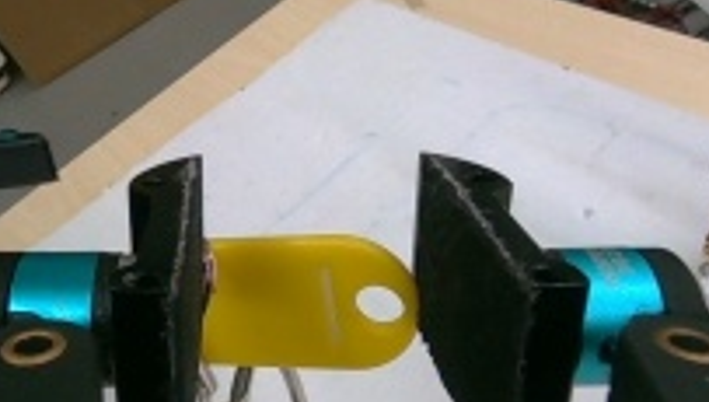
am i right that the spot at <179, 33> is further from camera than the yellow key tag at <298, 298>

yep

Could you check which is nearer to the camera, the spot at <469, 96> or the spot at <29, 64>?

The nearer one is the spot at <469, 96>.

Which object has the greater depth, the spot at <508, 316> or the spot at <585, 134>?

The spot at <585, 134> lies farther out.

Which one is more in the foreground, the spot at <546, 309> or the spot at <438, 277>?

Closer: the spot at <546, 309>

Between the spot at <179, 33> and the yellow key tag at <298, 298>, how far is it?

It's about 1.878 m.

